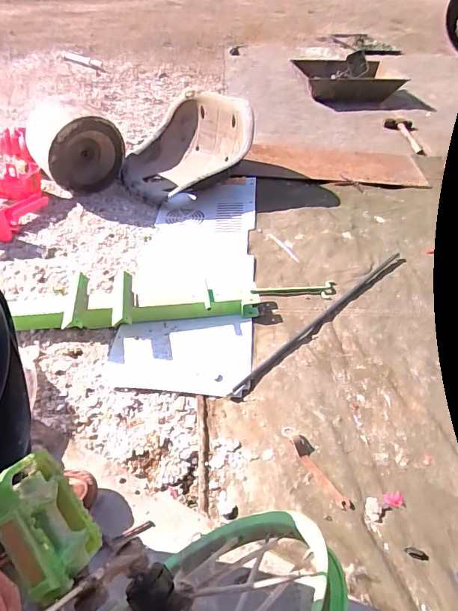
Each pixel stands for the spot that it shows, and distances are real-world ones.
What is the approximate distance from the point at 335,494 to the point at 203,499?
0.210 meters

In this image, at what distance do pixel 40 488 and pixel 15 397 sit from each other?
0.172m

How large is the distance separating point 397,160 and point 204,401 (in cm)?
113.4

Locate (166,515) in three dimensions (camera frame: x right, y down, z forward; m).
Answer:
(-0.097, 0.324, 0.648)

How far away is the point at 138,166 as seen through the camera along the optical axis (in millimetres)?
1393

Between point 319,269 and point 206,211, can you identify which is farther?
point 206,211

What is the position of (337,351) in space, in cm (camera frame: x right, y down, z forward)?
(22.7, 9.6, 87.5)

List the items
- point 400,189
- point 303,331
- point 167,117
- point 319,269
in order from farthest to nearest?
1. point 167,117
2. point 400,189
3. point 319,269
4. point 303,331

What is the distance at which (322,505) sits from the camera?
653 millimetres

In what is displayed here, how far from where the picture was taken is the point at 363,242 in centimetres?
115.0

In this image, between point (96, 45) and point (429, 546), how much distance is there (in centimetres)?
283.2

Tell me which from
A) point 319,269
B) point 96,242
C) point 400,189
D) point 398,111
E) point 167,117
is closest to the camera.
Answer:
point 319,269

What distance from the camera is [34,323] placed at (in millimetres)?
886

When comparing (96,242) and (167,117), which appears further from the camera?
(167,117)

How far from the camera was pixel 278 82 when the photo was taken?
193.4 cm

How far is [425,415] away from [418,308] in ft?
0.954

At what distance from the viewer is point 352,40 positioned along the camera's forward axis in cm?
231.3

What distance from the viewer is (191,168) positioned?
4.508ft

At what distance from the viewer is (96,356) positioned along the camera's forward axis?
869mm

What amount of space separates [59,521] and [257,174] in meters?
1.244

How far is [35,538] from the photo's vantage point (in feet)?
0.908

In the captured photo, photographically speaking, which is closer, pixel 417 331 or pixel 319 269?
pixel 417 331

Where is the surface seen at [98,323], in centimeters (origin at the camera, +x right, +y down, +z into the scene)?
(-27.5, 3.9, 88.5)
